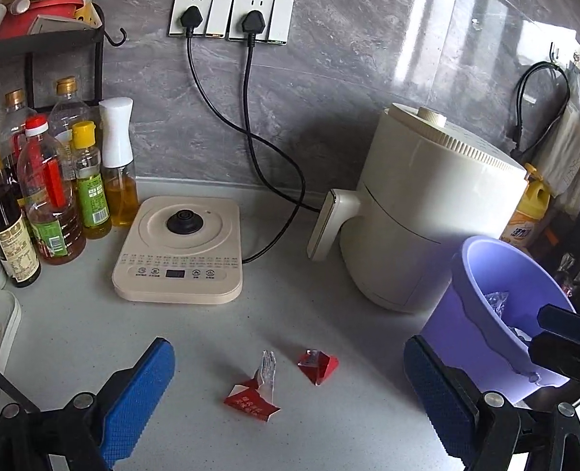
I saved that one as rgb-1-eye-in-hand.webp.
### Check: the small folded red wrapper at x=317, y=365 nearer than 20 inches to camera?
yes

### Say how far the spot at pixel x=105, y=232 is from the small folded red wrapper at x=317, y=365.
14.8 inches

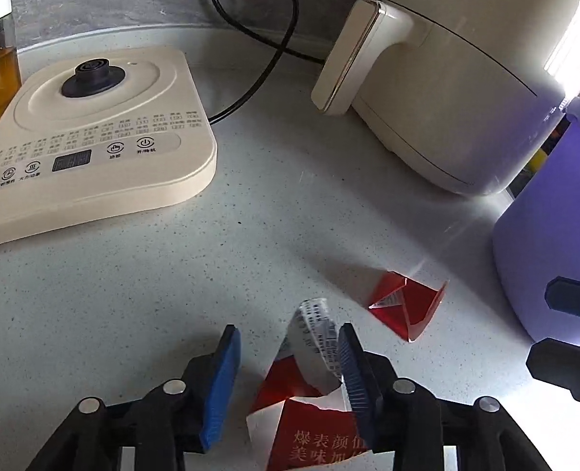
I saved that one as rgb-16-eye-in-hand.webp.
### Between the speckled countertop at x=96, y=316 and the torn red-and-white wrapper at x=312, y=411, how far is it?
4.1 inches

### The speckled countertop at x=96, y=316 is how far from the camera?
4.4 inches

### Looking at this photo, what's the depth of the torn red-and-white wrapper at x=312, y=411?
3.8 inches

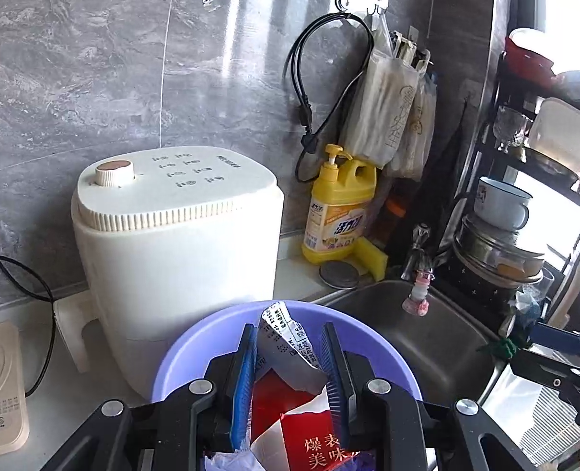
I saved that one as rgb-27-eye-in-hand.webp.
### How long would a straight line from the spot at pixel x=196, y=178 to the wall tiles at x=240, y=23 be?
11.0 inches

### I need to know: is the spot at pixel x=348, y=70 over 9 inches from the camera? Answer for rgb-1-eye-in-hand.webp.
yes

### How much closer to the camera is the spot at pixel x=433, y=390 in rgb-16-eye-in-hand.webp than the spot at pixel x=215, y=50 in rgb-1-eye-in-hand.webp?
9.3 inches

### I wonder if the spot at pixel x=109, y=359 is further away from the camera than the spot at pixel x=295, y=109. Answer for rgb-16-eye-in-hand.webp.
no

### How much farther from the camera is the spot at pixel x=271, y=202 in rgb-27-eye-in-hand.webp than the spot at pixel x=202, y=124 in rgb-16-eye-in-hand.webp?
3.6 inches

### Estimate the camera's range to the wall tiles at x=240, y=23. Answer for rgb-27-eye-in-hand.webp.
13.7 inches

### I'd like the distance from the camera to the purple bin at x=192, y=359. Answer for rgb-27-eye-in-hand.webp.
8.0 inches

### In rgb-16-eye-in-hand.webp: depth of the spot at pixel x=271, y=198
7.3 inches

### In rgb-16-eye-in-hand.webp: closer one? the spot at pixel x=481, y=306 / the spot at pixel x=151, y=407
the spot at pixel x=151, y=407

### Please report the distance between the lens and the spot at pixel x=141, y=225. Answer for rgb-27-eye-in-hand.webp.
7.2 inches

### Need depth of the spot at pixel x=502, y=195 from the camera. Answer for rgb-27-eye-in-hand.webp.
19.5 inches

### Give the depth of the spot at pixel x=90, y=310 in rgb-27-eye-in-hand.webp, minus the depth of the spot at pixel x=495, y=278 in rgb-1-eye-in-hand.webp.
-2.0 inches

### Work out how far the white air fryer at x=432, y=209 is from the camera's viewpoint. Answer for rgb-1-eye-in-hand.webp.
11.8 inches

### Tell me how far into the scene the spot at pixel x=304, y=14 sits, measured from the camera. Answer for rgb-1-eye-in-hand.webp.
13.7 inches

